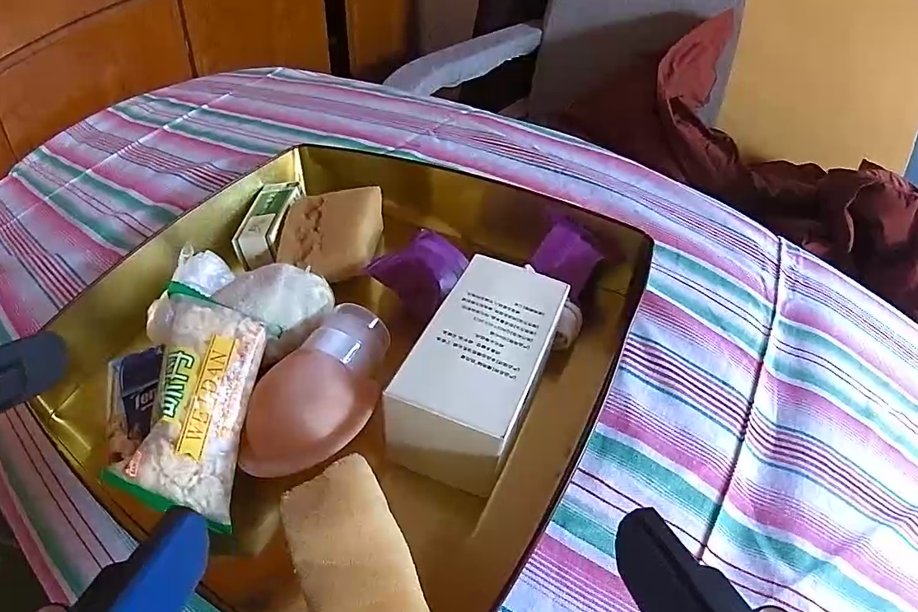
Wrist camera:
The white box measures 2.0 in across.
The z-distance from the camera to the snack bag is 7.7 in.
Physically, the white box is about 4.1 in in length.
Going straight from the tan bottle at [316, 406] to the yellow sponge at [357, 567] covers 3.1 in.
